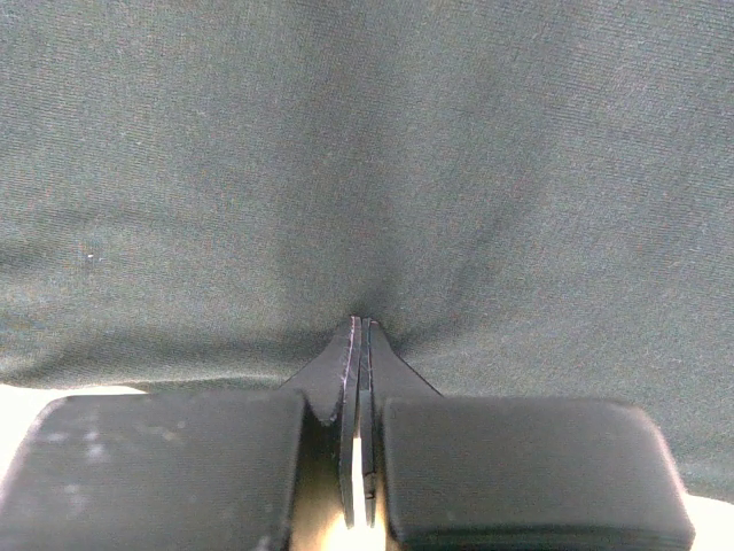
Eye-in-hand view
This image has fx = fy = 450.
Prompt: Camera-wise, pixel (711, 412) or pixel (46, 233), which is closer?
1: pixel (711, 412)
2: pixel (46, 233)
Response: 2: pixel (46, 233)

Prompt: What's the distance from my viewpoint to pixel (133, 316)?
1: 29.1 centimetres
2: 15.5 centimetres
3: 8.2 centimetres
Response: 2: 15.5 centimetres

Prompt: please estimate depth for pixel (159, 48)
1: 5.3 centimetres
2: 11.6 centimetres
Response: 2: 11.6 centimetres

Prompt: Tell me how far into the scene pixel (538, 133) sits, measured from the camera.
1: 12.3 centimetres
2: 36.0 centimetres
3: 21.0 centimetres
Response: 1: 12.3 centimetres

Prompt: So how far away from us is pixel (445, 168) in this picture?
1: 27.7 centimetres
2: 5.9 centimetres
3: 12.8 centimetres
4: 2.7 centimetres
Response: 3: 12.8 centimetres

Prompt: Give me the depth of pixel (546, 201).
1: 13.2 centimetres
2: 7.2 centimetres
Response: 1: 13.2 centimetres

